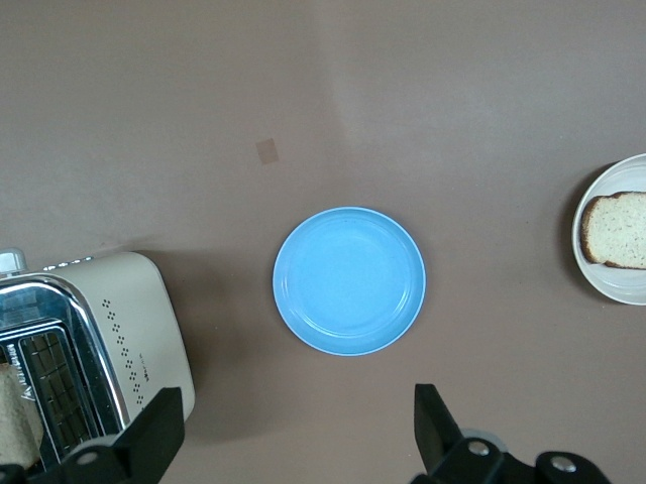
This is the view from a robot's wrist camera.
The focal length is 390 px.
Operator: Hit the toaster sideways toward the nearest side edge of the frame. Which way is that, right or left?
Robot: Left
Operator: Mirror this picture across its horizontal midline: is the toaster now left or right of centre?
Robot: Left
